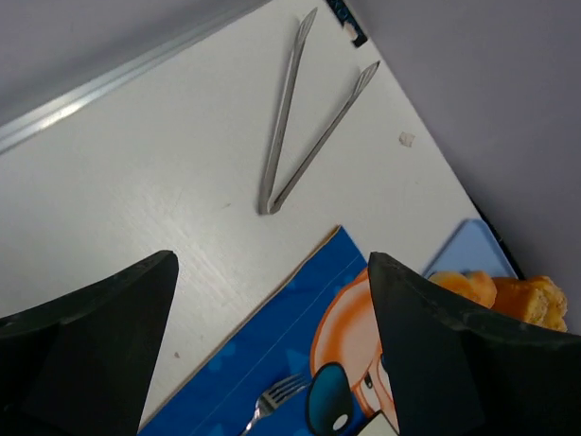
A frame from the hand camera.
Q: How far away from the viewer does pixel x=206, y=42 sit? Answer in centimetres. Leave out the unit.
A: 43.2
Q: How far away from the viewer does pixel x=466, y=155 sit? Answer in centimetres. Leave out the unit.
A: 60.2
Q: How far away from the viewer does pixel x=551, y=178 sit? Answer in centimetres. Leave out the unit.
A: 53.7
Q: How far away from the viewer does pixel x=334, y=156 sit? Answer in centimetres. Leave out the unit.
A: 50.2
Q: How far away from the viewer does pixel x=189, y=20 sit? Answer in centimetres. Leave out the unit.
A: 42.3
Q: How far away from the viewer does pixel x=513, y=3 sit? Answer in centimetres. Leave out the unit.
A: 42.6
